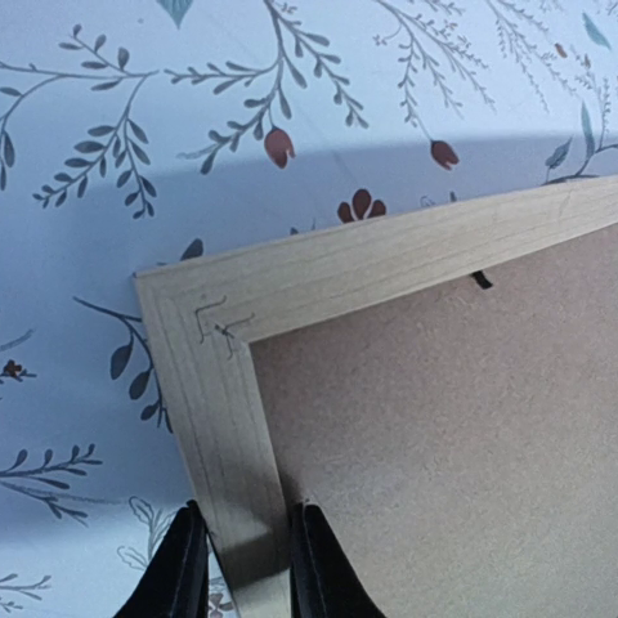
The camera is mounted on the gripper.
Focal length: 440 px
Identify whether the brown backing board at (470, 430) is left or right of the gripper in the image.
right
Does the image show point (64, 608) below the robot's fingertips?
yes
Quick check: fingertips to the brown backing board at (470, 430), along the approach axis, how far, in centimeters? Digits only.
3.2
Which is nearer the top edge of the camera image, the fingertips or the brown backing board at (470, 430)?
the brown backing board at (470, 430)
